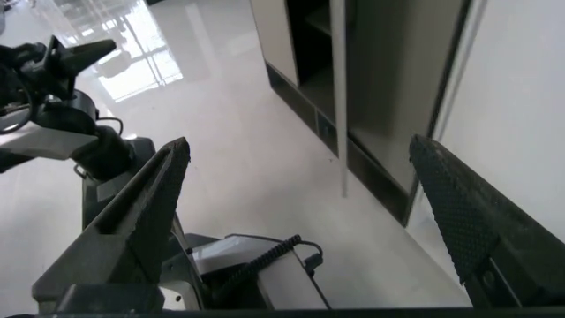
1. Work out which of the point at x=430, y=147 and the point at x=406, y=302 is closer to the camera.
The point at x=430, y=147, by the look of it.
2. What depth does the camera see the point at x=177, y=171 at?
That's 0.112m.
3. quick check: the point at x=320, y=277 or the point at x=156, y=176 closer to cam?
I'd say the point at x=156, y=176.
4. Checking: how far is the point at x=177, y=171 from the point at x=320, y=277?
Just about 0.561m.
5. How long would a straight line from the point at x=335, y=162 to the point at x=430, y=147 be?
0.701m
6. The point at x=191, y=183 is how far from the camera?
0.834m, roughly.
